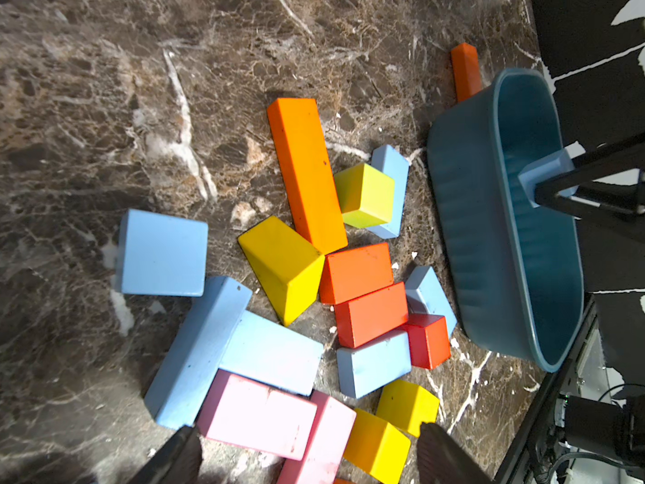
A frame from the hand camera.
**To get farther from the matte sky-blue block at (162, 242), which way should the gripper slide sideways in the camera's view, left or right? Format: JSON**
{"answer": "right"}

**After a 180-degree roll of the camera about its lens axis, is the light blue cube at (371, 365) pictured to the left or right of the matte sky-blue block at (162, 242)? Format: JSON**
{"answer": "left"}

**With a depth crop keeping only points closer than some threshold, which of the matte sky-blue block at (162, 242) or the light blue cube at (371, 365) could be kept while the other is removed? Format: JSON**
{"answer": "the matte sky-blue block"}

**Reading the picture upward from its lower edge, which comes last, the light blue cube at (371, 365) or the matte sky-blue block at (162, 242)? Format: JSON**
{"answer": "the matte sky-blue block"}

